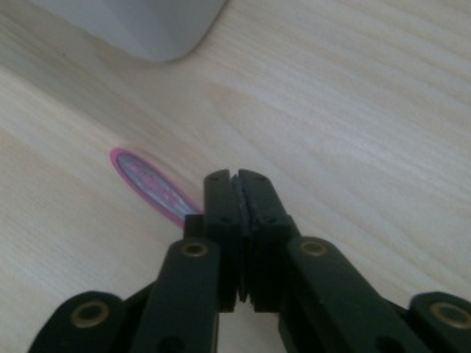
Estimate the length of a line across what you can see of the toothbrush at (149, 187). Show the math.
Real span ≈ 1.4 cm
Opposite edges: (142, 197), (161, 174)
Span in pixels = √((161 - 142)² + (197 - 174)²) = 30 px
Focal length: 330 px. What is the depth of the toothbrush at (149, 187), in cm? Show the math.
Distance = focal length · real span / span in pixels = 330 · 1.4 / 30 = 15.4 cm
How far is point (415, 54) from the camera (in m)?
0.13
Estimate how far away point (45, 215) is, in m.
0.15
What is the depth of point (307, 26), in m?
0.14
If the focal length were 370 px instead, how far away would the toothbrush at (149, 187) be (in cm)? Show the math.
Distance = focal length · real span / span in pixels = 370 · 1.4 / 30 = 17.3 cm
